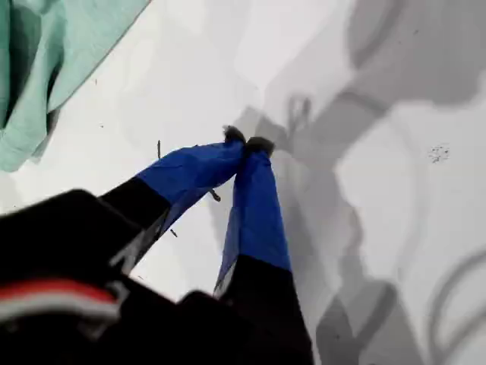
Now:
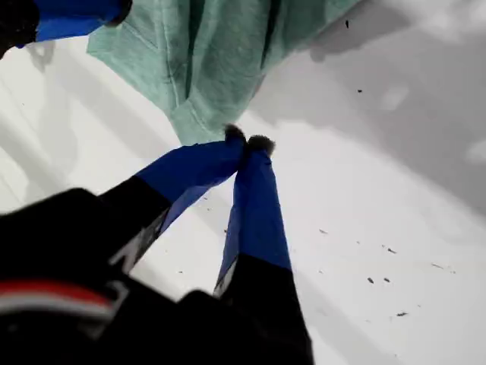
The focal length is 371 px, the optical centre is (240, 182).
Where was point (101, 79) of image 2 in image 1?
out of view
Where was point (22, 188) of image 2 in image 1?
out of view
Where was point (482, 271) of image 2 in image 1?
[163, 267]
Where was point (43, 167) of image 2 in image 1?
out of view
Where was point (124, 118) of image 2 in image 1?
out of view
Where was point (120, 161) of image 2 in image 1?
out of view
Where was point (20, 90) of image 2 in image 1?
out of view
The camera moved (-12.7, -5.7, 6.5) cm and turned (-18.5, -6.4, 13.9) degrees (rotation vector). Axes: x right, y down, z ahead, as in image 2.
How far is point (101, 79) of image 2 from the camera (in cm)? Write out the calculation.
Match in image 1: out of view, so can't triangulate
Depth by eye ≈ 24.9 cm
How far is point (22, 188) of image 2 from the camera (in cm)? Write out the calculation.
Match in image 1: out of view, so can't triangulate
Depth by eye ≈ 41.4 cm
